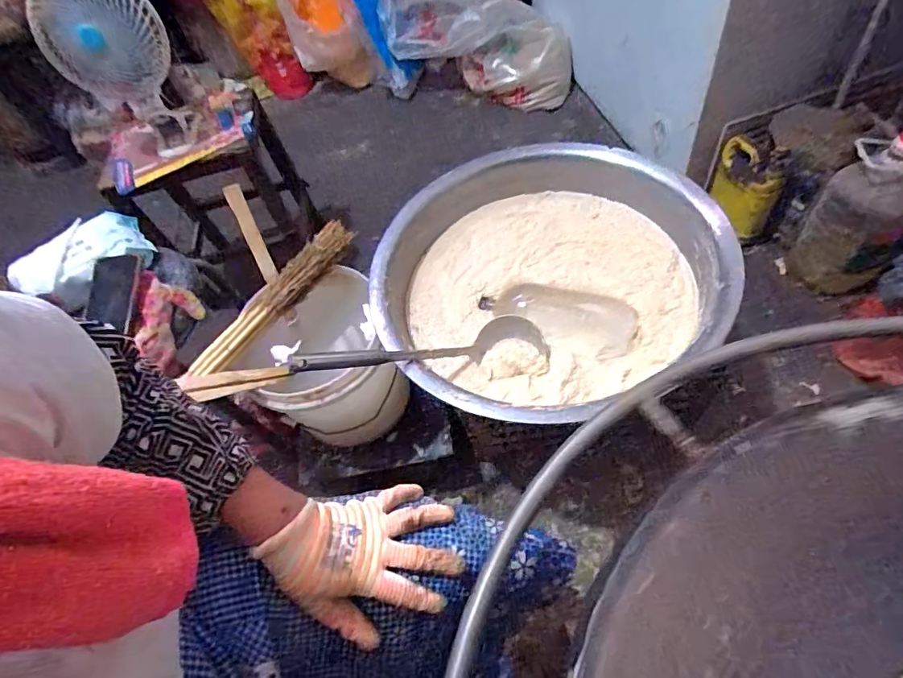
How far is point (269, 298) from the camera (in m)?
0.75
